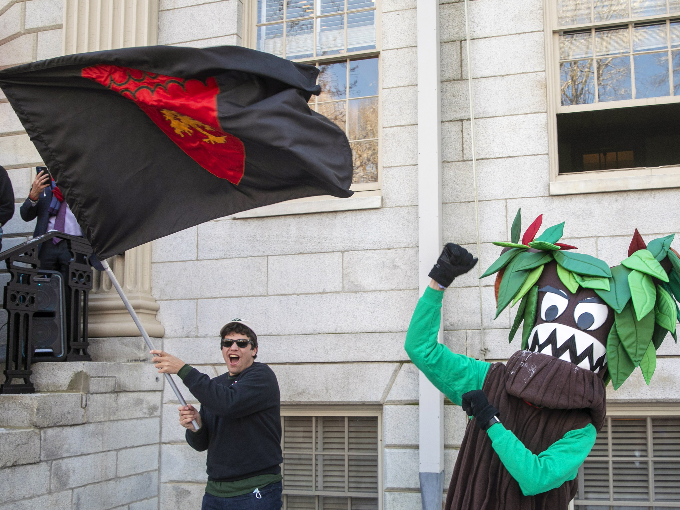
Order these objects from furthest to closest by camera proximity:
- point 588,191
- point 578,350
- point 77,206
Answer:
point 588,191 > point 77,206 > point 578,350

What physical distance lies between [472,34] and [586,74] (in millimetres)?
972

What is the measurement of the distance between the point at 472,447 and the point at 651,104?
353 centimetres

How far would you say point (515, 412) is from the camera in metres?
3.02

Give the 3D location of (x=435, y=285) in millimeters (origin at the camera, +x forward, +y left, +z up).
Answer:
(3049, -424, -133)

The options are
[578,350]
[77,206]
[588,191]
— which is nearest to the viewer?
[578,350]

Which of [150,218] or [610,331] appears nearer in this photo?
[610,331]

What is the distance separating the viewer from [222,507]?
4.04 metres

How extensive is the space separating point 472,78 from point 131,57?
309cm

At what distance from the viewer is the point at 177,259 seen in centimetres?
614

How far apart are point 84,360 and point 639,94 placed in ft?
16.0

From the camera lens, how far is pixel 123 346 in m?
5.83

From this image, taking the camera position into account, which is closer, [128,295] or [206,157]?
[206,157]

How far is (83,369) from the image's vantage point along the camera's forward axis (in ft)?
16.9

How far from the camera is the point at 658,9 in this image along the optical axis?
543 cm

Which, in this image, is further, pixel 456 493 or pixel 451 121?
pixel 451 121

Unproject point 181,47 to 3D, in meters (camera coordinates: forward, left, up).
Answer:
(3.32, 0.76, 0.99)

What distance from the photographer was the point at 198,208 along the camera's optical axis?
3.90m

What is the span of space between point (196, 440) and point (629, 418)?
123 inches

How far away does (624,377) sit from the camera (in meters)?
3.00

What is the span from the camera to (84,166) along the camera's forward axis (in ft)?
12.1

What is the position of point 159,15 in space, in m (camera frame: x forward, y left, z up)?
(6.51, 1.69, 2.25)

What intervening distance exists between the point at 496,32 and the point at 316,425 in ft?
11.6
